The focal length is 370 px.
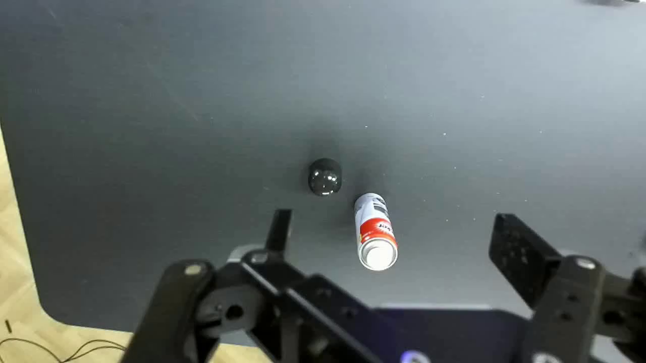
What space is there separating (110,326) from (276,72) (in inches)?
24.00

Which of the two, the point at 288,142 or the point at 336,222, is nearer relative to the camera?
the point at 288,142

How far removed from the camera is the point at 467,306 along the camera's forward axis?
2.298ft

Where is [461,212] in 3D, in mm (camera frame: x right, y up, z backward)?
(229, -48, -622)

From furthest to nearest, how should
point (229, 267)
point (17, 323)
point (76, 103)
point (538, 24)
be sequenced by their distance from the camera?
point (17, 323) > point (76, 103) > point (538, 24) > point (229, 267)

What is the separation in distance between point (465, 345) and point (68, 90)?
2.157 ft

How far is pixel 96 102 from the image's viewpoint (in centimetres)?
56.6

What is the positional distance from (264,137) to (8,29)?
0.388 meters

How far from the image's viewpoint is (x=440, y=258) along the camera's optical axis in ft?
2.162

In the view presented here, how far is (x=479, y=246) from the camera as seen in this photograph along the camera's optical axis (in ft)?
2.123

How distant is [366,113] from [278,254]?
466mm

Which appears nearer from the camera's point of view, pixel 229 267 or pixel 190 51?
pixel 229 267

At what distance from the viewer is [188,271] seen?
0.104 m

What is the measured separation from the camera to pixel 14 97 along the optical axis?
56.5cm

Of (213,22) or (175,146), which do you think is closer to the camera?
(213,22)

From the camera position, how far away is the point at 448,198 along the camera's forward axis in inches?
24.14

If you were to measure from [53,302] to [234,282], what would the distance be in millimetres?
817

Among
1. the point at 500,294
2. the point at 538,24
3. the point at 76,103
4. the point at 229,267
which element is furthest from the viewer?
the point at 500,294

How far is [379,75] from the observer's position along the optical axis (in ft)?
1.766

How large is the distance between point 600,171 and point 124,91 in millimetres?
747

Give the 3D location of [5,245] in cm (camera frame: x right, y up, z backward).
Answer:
(-135.5, -26.5, -157.2)

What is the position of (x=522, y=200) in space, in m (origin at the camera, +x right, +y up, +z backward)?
(0.326, -0.028, -0.610)

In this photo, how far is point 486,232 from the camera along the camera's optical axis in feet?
2.086
